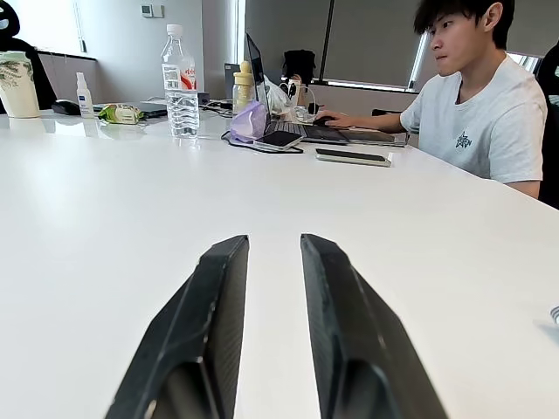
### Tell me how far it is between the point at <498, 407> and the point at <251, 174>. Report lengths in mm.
approximately 402 millimetres

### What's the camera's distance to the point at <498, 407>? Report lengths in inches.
approximately 5.8 inches

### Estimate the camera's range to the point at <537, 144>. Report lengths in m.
approximately 0.622 metres

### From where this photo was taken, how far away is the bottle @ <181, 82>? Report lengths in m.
approximately 0.601 metres

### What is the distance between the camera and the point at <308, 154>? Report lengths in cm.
approximately 62.0 centimetres

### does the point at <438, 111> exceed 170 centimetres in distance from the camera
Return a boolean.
false

